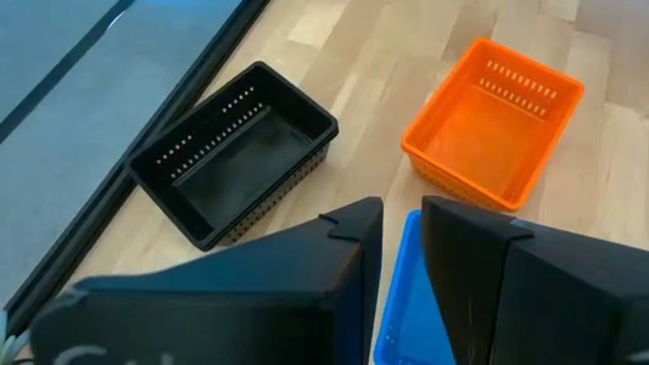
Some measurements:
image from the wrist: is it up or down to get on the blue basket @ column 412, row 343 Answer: Go down.
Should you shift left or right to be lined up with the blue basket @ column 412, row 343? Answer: I'd say right.
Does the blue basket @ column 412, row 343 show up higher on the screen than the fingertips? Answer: No.
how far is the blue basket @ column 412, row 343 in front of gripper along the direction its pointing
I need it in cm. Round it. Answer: 15 centimetres in the pointing direction.
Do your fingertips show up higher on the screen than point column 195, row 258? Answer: Yes.
